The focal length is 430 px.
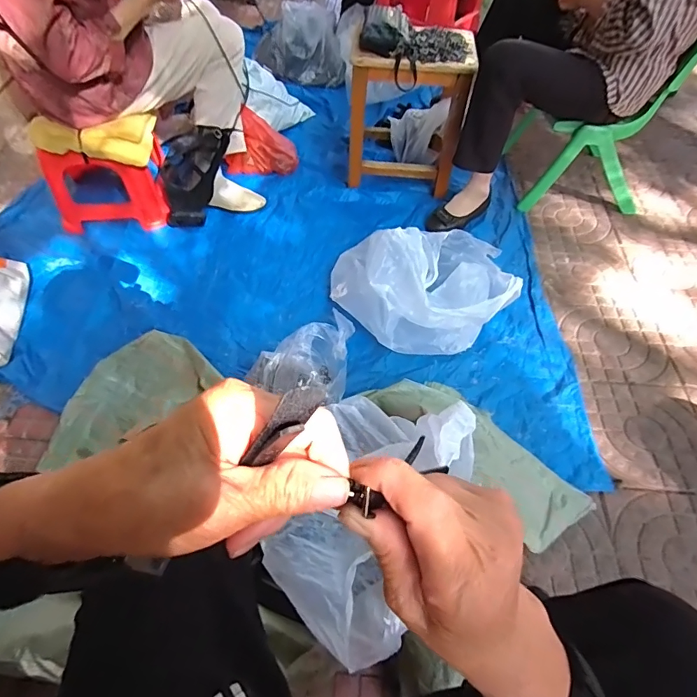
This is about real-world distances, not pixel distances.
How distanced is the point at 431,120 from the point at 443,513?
136.9cm

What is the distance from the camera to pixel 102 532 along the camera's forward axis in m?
0.162

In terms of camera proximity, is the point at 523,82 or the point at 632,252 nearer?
the point at 523,82

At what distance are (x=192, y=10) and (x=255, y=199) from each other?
18.83 inches

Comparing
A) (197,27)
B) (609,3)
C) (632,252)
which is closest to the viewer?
(609,3)

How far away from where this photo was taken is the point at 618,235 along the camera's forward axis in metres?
1.275

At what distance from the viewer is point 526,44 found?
0.940m

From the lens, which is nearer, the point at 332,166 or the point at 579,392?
the point at 579,392

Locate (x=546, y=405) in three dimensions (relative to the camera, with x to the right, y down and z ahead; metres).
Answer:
(0.438, 0.126, 0.948)

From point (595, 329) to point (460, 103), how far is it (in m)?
0.679

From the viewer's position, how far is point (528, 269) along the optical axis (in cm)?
120.0

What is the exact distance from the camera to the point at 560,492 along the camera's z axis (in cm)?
81.0

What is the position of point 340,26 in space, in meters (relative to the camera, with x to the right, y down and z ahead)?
(-0.031, -1.244, 1.657)

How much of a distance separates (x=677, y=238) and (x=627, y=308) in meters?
0.360

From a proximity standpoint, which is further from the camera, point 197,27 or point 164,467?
point 197,27

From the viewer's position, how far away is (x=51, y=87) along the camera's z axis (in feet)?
3.017

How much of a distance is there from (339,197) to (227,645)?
48.12 inches

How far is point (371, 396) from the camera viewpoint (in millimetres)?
865

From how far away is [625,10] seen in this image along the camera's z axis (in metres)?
0.930

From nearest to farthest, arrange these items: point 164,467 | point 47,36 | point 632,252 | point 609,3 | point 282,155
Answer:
point 164,467 → point 47,36 → point 609,3 → point 632,252 → point 282,155

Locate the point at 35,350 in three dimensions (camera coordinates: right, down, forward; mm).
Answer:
(-723, 6, 991)

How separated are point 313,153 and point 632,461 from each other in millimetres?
1273

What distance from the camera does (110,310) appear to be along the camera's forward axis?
3.459 feet
